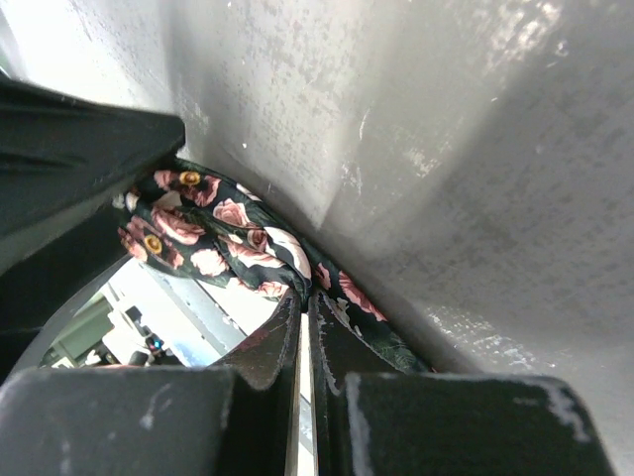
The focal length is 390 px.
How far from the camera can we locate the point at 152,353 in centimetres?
92.4

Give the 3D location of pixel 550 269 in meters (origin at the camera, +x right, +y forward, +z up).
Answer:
(0.046, 0.075, -0.005)

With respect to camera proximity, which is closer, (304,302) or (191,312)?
(304,302)

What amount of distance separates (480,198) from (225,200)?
3.45 inches

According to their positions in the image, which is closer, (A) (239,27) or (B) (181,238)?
(A) (239,27)

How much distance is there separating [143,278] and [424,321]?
16.47 inches

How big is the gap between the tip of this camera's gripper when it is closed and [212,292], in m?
0.157

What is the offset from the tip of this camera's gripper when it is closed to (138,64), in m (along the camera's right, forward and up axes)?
(-0.066, 0.001, 0.089)

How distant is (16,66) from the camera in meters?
0.306

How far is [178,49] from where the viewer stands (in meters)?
0.123

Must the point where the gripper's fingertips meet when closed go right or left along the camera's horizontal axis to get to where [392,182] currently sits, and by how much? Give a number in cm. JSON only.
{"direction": "right", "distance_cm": 2.2}

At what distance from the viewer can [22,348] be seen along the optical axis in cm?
13.3

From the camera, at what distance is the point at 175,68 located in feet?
0.432

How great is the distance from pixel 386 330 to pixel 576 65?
0.290 feet

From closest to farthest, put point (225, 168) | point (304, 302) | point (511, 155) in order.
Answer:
point (511, 155) < point (304, 302) < point (225, 168)

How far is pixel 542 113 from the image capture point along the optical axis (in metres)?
0.060

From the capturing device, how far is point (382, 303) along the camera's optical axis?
0.127 meters

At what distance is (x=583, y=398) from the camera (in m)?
0.089

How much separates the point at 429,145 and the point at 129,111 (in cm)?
10.1

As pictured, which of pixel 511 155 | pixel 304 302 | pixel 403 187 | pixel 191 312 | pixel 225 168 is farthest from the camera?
pixel 191 312

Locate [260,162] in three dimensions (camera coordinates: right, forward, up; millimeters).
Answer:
(-19, 128, 26)

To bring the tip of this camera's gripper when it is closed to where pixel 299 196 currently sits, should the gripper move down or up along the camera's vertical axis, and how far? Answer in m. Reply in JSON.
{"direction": "up", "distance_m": 0.034}

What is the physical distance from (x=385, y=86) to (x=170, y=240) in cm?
9.6

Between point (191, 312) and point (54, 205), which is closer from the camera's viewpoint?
point (54, 205)

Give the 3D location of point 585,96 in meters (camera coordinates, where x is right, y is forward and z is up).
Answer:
(0.038, 0.055, 0.021)

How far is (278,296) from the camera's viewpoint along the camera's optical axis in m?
0.140

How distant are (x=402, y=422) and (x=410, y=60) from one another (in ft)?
0.204
